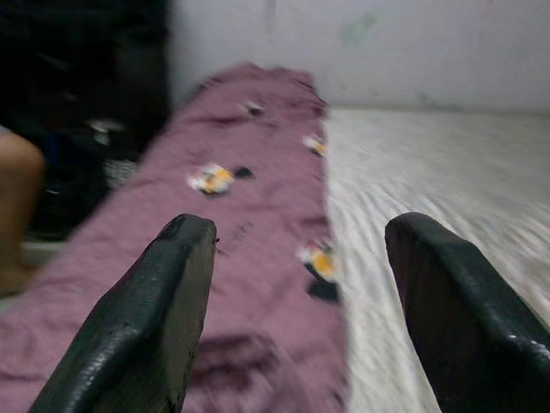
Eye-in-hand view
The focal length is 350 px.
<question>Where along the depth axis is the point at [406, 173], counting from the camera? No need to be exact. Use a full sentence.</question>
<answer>The picture puts the point at [406, 173] at a depth of 834 mm.</answer>
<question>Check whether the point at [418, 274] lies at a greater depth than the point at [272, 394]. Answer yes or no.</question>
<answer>no</answer>
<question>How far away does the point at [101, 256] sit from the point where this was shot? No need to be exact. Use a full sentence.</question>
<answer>The point at [101, 256] has a depth from the camera of 529 mm.</answer>
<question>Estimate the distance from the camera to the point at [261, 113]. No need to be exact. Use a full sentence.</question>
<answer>Seen from the camera, the point at [261, 113] lies at a depth of 1076 mm.</answer>
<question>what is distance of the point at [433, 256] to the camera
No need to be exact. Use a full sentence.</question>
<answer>The camera is separated from the point at [433, 256] by 74 mm.</answer>
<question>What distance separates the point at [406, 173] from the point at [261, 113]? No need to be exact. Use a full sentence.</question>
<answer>The point at [406, 173] and the point at [261, 113] are 475 mm apart.</answer>
